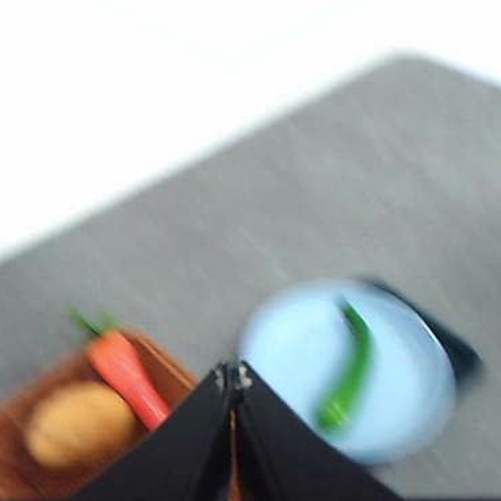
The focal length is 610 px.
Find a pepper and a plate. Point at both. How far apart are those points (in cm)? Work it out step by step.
Pepper: pixel (335, 409), depth ~ 58.3 cm
Plate: pixel (295, 341), depth ~ 66.2 cm
Gap across the image ~ 6.0 cm
Depth gap = 66.2 - 58.3 = 7.9 cm
Straight-line distance = sqrt(gap across the image**2 + depth gap**2) = sqrt(6.0**2 + 7.9**2) = 9.9 cm
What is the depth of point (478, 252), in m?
0.741
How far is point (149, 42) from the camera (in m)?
0.805
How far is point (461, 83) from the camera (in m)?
1.018
